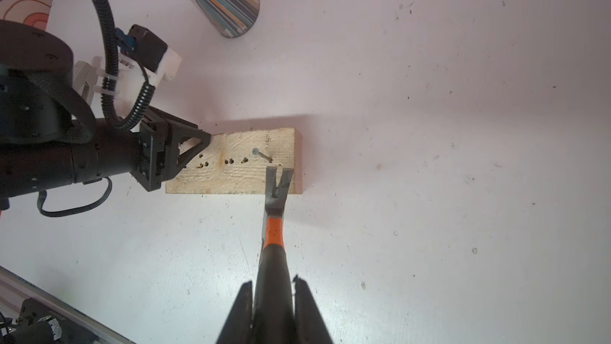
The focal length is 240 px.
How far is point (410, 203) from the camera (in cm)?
28.9
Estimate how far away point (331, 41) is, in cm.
34.9
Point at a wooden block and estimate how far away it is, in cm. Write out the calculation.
Location: (224, 171)
Endpoints: (233, 133), (234, 193)
Span in the image = sqrt((234 - 233)^2 + (193 - 133)^2) = 60 px
Real span: about 7.7 cm
Distance from the camera = focal length * real span / span in the image = 240 * 7.7 / 60 = 30.8 cm
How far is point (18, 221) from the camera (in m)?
0.540
